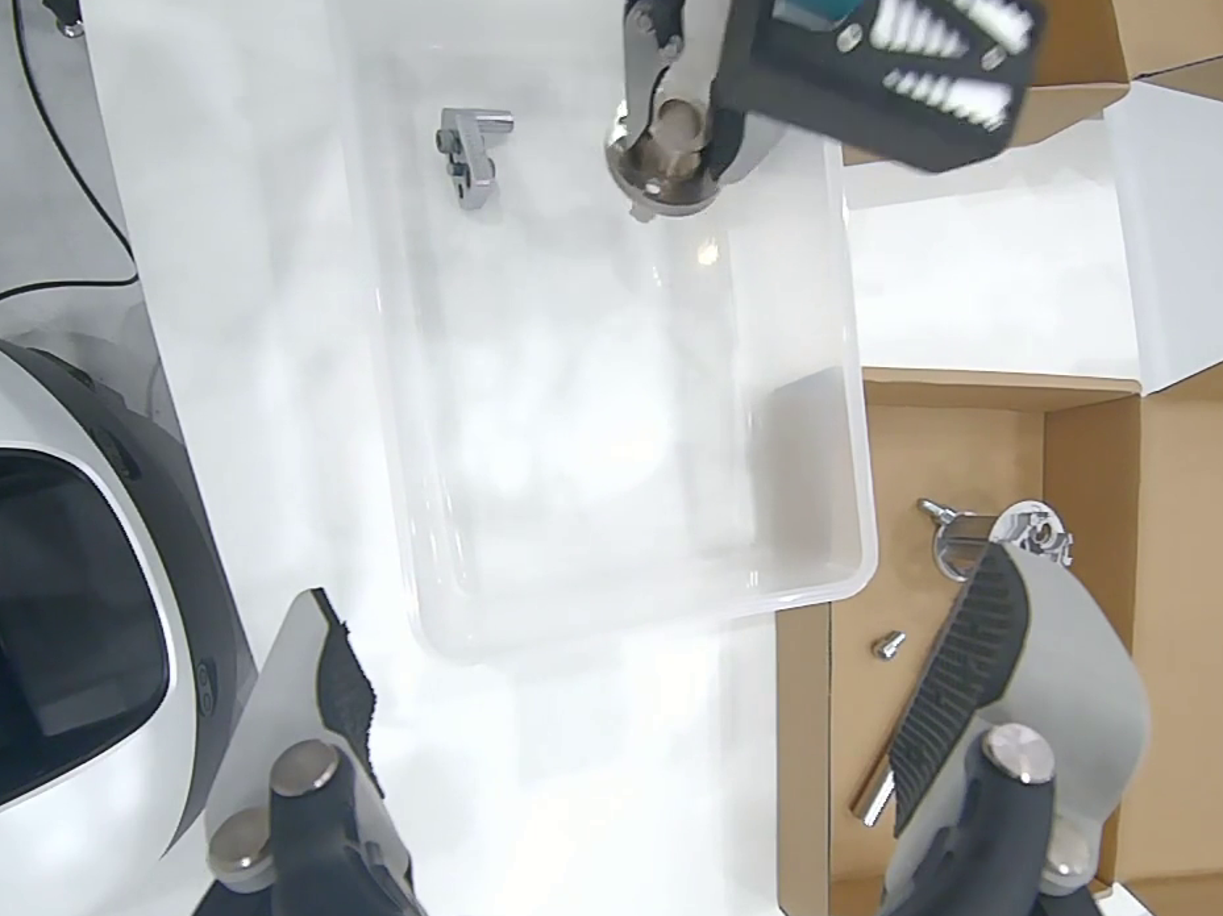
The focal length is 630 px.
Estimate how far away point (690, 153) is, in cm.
26.0
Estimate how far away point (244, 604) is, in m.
0.299
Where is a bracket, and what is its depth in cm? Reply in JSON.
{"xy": [470, 152], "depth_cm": 29.7}
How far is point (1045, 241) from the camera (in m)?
0.420
